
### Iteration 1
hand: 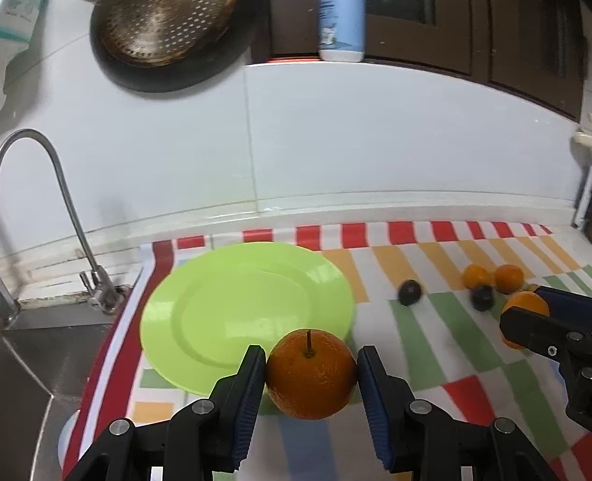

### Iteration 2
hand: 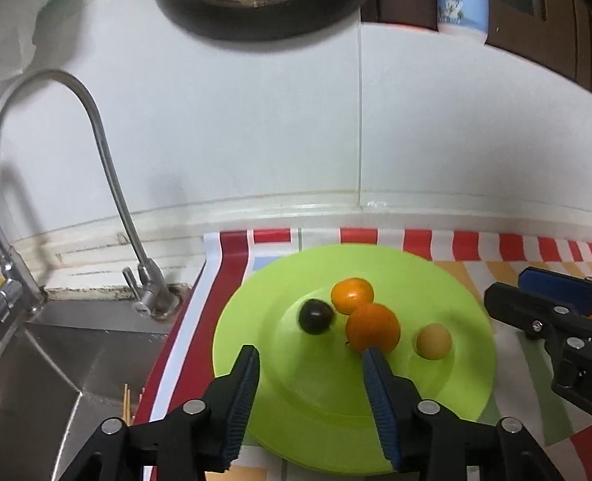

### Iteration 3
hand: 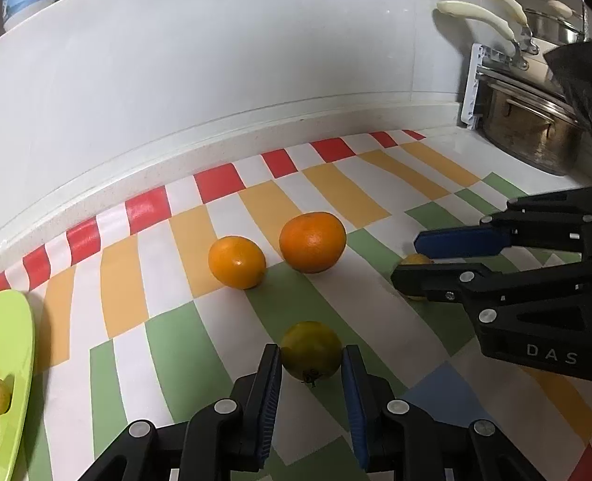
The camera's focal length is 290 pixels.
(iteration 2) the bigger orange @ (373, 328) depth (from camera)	0.18 m
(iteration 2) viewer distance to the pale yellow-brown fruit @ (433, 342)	0.18 m
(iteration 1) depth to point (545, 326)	0.09 m
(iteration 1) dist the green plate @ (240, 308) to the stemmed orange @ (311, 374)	0.21 m
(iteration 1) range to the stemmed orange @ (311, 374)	0.10 m
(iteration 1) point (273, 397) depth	0.10 m
